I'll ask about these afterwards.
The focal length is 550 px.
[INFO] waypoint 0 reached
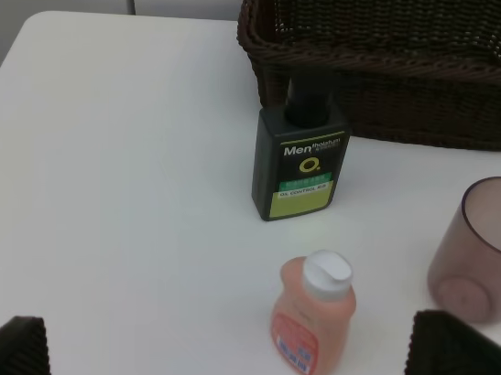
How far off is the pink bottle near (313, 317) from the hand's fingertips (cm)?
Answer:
26.9
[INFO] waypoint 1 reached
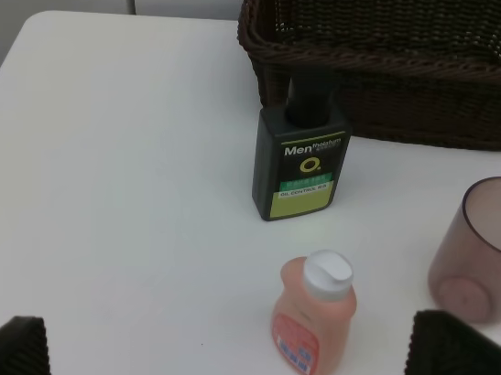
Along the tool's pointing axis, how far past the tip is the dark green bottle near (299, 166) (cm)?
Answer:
34.8
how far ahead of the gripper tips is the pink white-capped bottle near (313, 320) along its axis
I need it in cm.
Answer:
21.5
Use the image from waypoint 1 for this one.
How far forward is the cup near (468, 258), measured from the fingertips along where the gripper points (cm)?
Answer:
25.5
